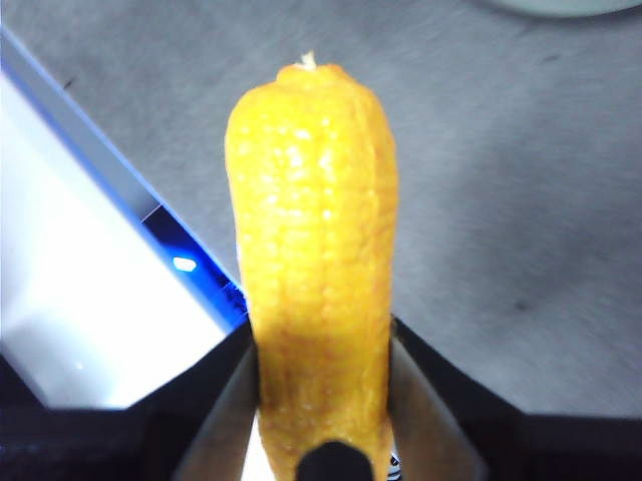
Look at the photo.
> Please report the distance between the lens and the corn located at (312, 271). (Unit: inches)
Roughly 4 inches
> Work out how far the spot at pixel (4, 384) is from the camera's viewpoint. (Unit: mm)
Roughly 305 millimeters
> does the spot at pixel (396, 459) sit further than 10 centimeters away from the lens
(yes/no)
Yes
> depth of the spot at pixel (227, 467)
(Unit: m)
Roughly 0.09 meters
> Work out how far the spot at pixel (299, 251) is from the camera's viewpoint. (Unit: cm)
Roughly 10 centimeters
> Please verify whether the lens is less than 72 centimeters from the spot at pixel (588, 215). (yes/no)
Yes
